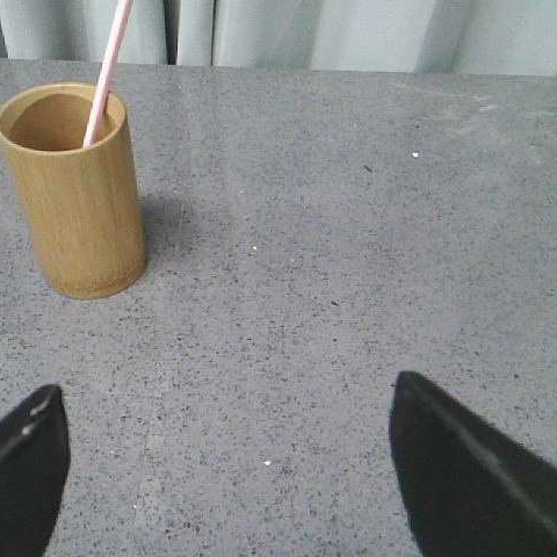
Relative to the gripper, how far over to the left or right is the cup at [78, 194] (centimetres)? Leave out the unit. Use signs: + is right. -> -9.2
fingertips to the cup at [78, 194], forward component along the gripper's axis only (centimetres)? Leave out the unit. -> 23.5
